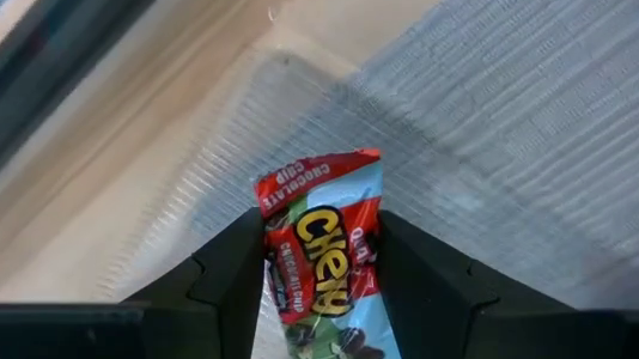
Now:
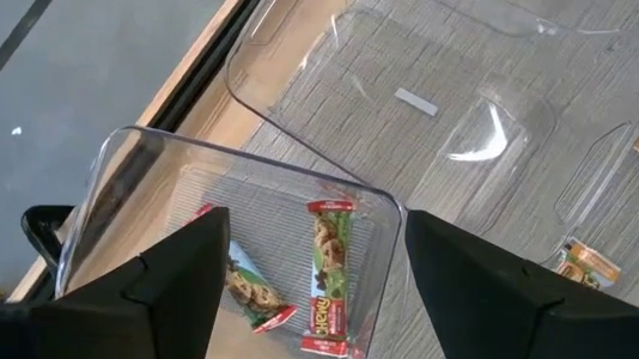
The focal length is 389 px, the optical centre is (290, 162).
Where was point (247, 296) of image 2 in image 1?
out of view
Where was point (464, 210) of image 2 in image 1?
out of view
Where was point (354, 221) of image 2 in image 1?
out of view
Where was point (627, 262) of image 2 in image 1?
out of view
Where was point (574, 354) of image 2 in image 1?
on the gripper
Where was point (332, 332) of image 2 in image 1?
out of view
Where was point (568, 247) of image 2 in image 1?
out of view
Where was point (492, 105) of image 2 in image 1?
out of view
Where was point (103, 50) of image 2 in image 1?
out of view
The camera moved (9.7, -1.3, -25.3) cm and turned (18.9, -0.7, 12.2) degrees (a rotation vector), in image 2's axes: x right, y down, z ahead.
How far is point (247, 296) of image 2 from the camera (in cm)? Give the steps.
Match in image 1: out of view, so can't triangulate
Depth by eye: about 34.4 cm
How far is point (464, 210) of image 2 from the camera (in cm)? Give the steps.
Match in image 1: out of view, so can't triangulate
Depth by eye: about 33.8 cm
